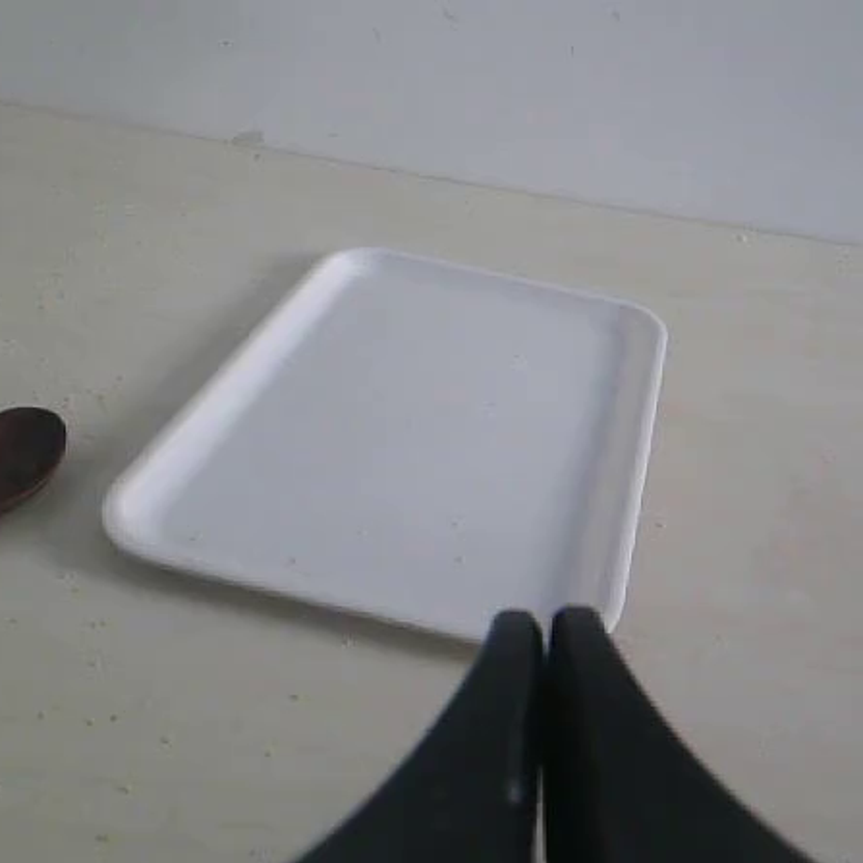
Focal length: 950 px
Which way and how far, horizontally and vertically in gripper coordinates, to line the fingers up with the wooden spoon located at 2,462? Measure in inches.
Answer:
8 in left, 3 in down.
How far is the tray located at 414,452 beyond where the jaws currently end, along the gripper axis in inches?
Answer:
11 in.
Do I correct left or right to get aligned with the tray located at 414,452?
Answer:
Left.
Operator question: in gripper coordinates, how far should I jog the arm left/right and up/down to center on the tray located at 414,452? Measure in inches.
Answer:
2 in left, 3 in down.
